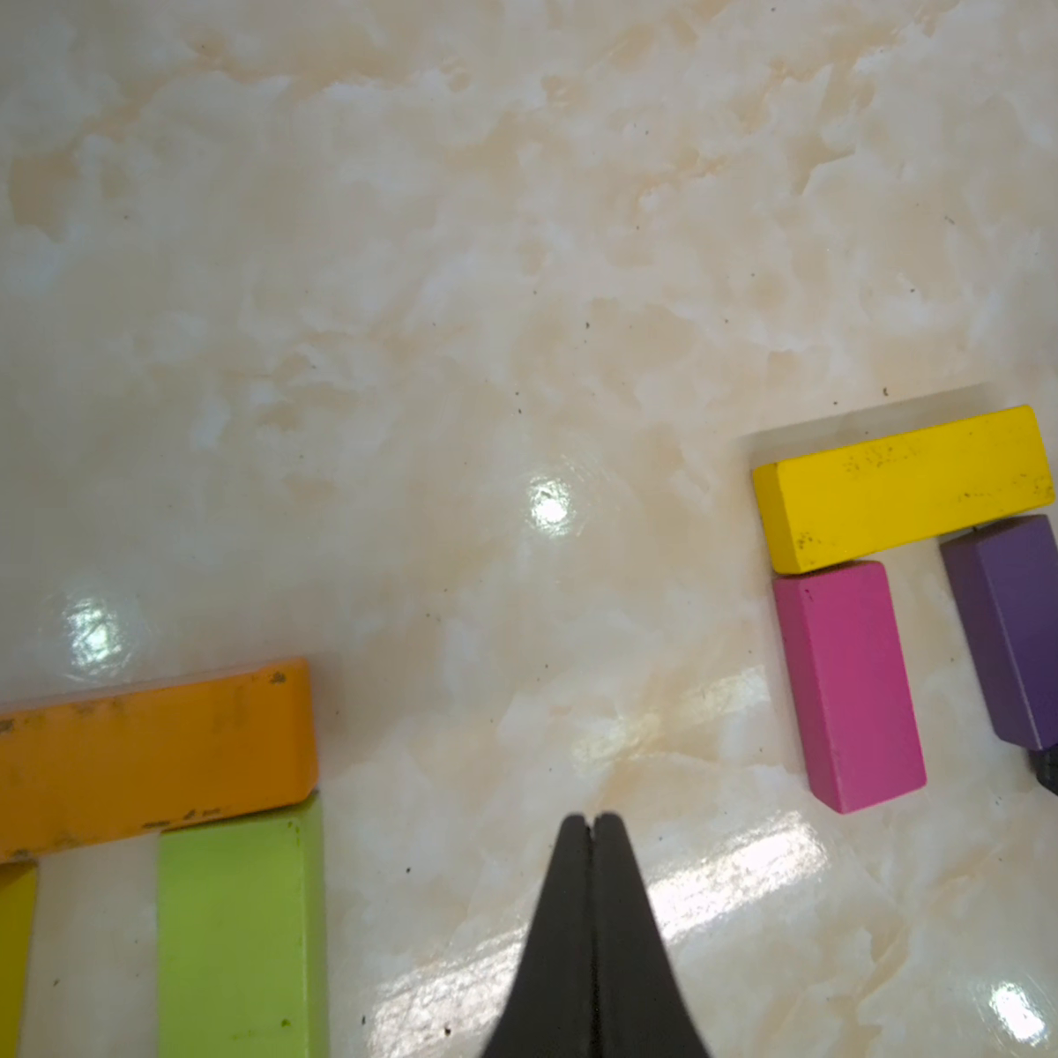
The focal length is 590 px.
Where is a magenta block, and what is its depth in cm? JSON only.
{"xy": [846, 670], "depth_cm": 16.0}
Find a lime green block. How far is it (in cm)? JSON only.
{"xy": [242, 916], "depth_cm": 12.6}
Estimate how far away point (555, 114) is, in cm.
17.2
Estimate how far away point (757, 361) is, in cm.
17.9
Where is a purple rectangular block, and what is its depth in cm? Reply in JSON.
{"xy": [1005, 570], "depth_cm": 17.4}
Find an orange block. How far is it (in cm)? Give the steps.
Pixel: (18, 784)
Opposite edges: (50, 704), (78, 845)
Size in the image = sqrt((78 - 50)**2 + (845 - 704)**2) = 144 px
Real size ~ 2.8 cm
Depth = focal length * real size / size in the image = 590 * 2.8 / 144 = 11.5 cm
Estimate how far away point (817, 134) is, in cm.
19.1
